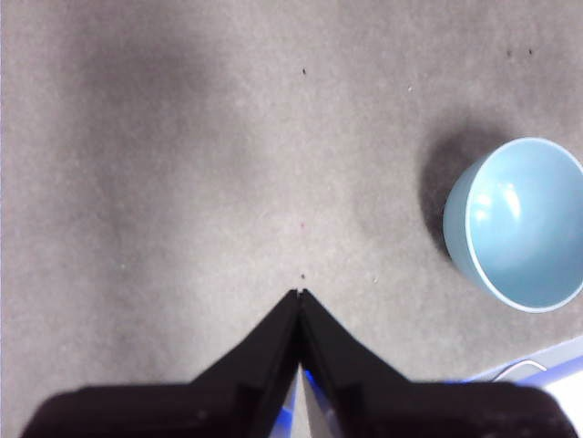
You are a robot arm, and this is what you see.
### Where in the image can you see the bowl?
[519, 224]

